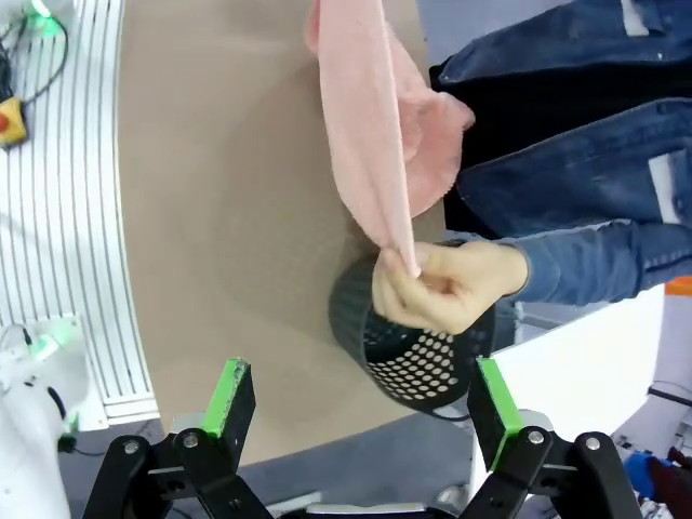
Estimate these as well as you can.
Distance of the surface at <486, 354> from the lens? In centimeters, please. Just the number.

60.3

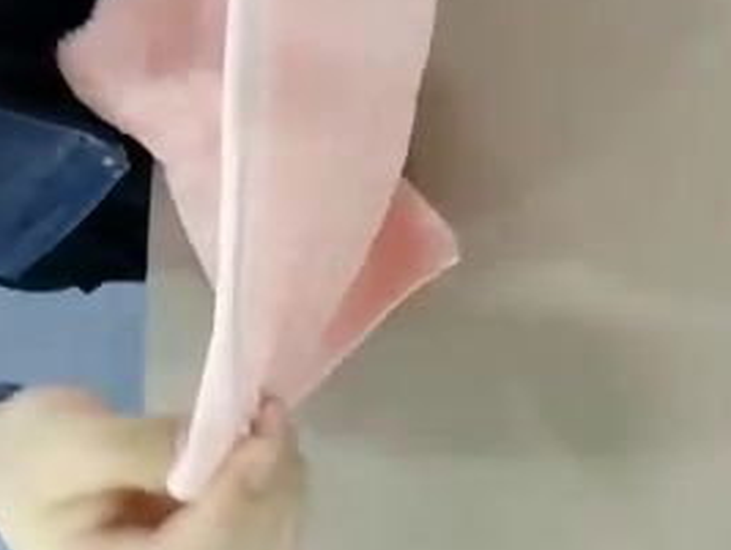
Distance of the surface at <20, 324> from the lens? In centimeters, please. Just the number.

205.5

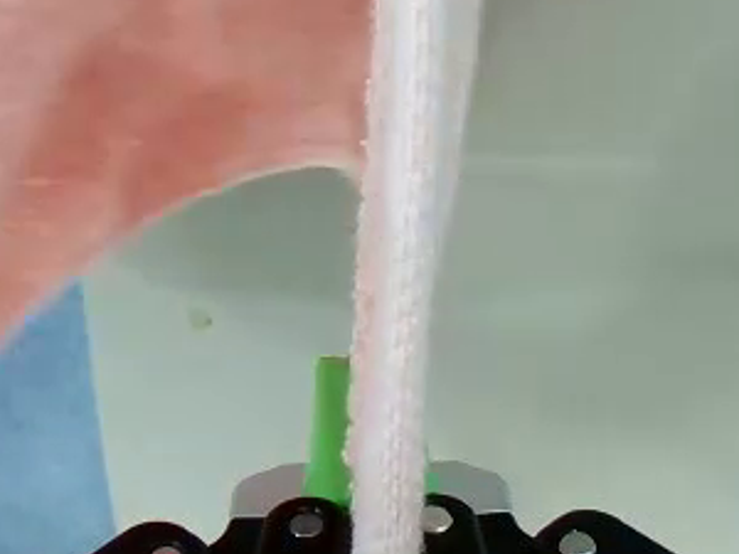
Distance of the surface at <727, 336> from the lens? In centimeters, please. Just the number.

52.1

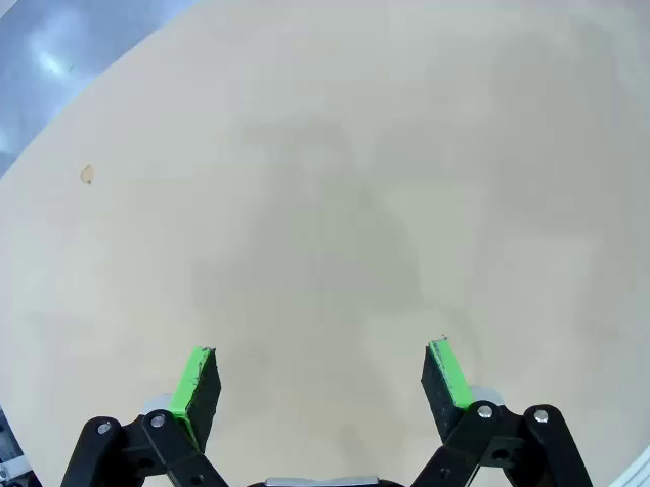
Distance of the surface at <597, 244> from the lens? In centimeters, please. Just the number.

23.8

